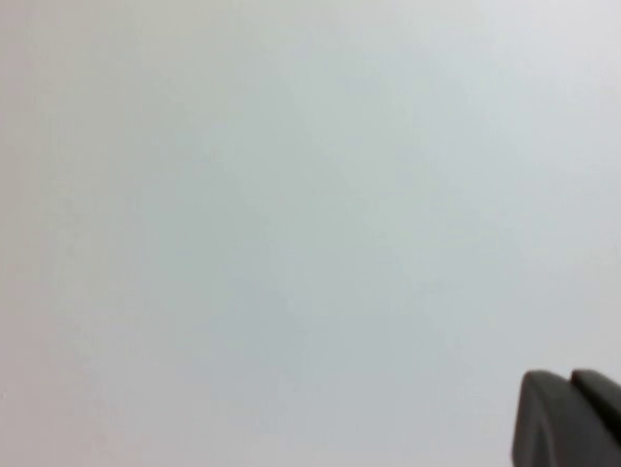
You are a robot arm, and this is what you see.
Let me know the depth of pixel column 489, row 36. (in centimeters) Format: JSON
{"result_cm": 49.4}
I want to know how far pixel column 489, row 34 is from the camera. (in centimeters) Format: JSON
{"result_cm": 49.4}
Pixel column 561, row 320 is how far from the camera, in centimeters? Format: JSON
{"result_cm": 52.6}
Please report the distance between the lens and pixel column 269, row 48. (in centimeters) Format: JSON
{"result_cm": 48.3}
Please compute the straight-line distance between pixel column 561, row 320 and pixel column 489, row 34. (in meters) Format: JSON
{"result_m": 0.234}
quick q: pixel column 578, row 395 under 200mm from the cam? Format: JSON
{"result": true}
